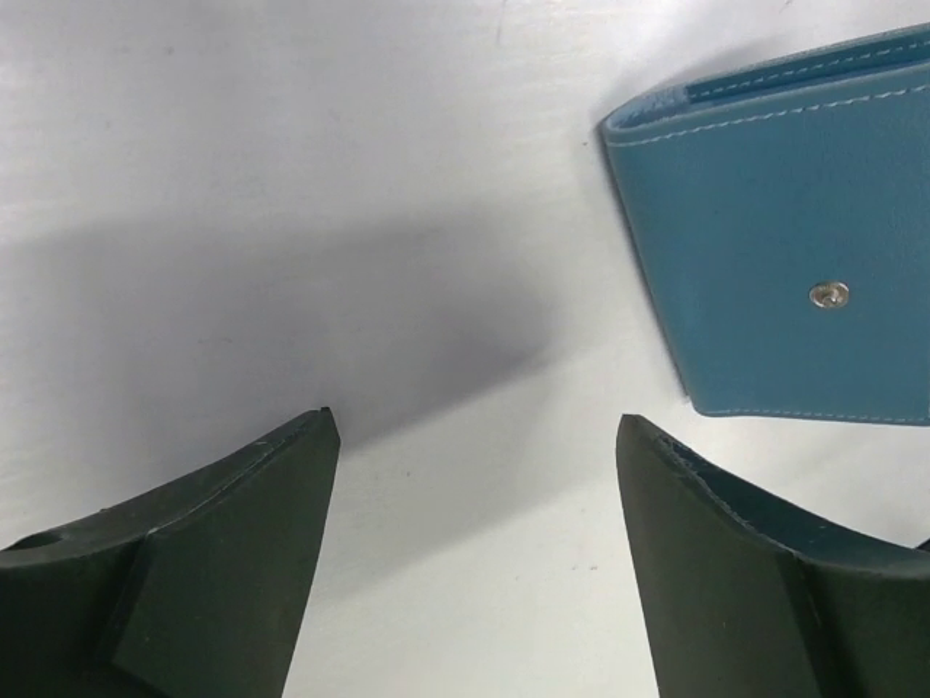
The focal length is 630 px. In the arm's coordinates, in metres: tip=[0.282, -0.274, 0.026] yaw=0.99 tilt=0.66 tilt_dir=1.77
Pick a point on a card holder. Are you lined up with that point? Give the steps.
Card holder: pixel (802, 163)
Spot straight below the gripper: (440, 389)
Offset right in the picture ~ 0.071 m
Offset up in the picture ~ 0.058 m
Picture right, in the arm's axes = (cos(yaw), sin(yaw)) = (cos(0.99), sin(0.99)) = (0.549, 0.836)
Picture up, in the arm's axes = (-sin(yaw), cos(yaw)) = (-0.836, 0.549)
Move = offset right * picture right + offset up * picture up = 0.071 * (0.549, 0.836) + 0.058 * (-0.836, 0.549) = (-0.010, 0.091) m
New position = tip + move = (0.282, -0.274) + (-0.010, 0.091) = (0.272, -0.183) m
Distance to move = sqrt((-0.010)**2 + 0.091**2) = 0.092 m
Lined up (within 0.02 m)? 0.092 >= 0.02, so no
